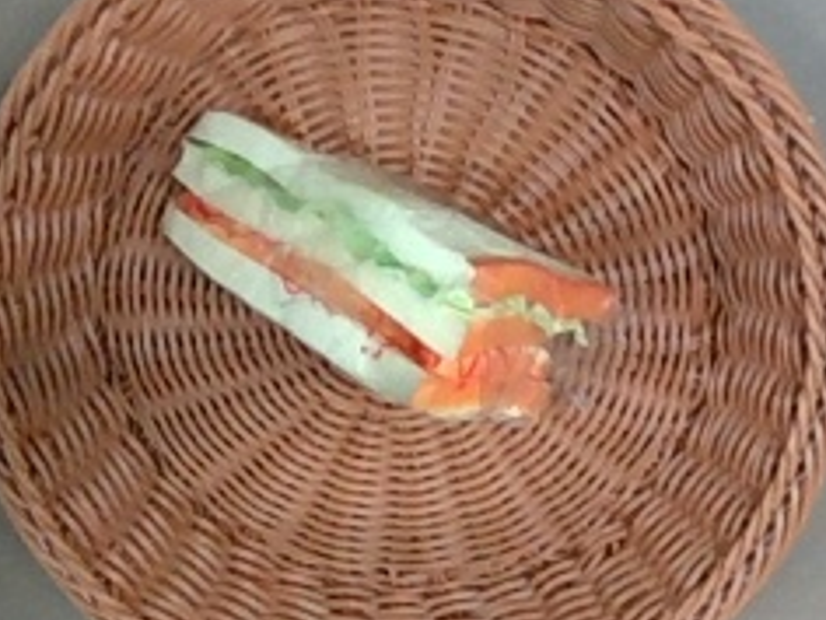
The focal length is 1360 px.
Could a hand that only just wraps around the round reddish-brown basket seen at 19,415 manage to wrap around the sandwich?
=> yes
If a gripper carried one of them right in front of its camera, which would leave less of the scene visible, the sandwich or the round reddish-brown basket seen at 19,415?
=> the round reddish-brown basket
